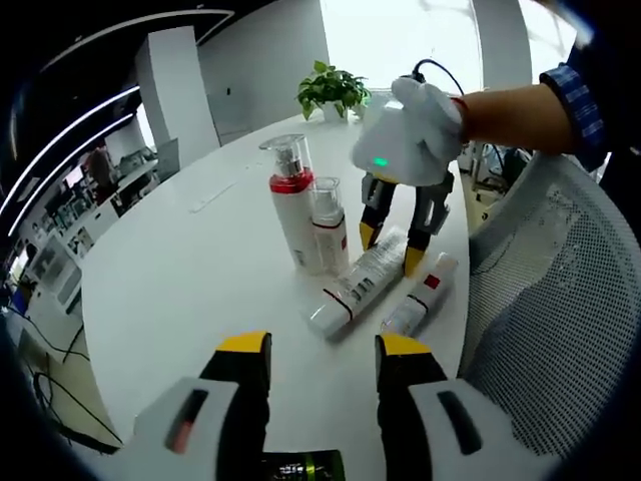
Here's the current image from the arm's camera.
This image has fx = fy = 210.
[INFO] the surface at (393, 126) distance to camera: 11 cm
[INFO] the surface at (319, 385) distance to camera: 16 cm
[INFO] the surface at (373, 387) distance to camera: 16 cm
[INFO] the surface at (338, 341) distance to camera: 20 cm
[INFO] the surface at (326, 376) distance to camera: 17 cm
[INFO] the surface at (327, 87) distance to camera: 86 cm
